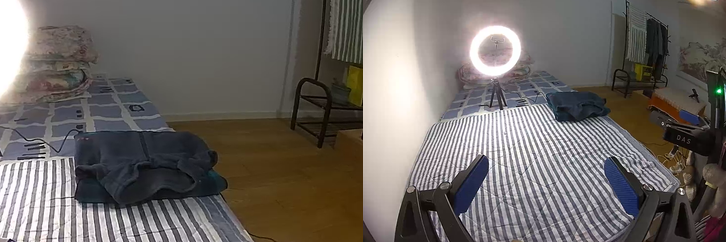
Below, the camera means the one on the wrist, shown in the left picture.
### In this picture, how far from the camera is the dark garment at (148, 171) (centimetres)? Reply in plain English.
The estimated depth of the dark garment at (148, 171) from the camera is 68.9 cm.

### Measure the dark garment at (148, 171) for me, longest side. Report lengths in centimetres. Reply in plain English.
The estimated length of the dark garment at (148, 171) is 31.2 cm.

